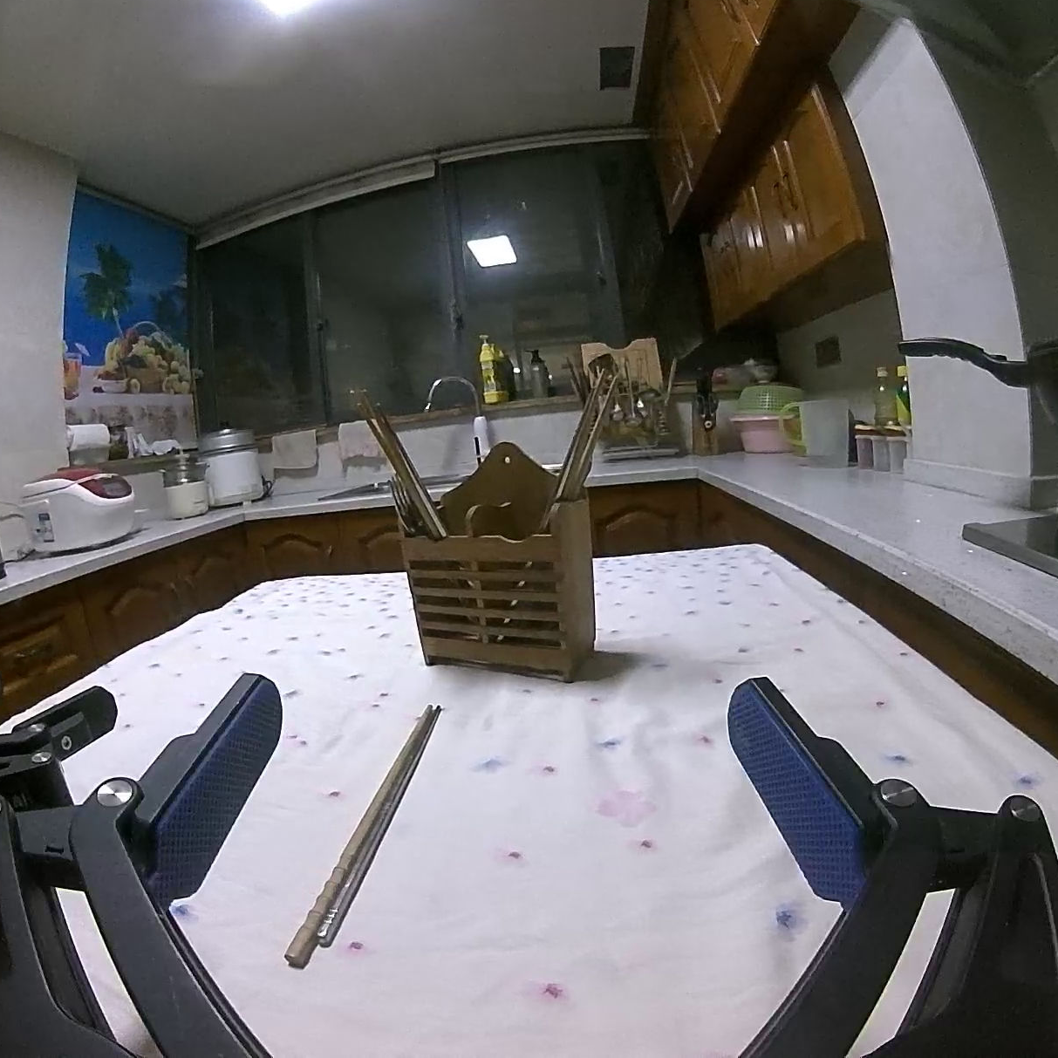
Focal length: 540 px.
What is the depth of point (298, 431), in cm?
212.0
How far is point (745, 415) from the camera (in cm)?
166.5
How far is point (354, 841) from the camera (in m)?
0.233
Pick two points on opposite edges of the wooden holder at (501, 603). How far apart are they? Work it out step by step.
Real size ≈ 15.4 cm
Edges: (417, 621), (592, 585)
Apparent size = √((592 - 417)² + (621 - 585)²) = 179 px
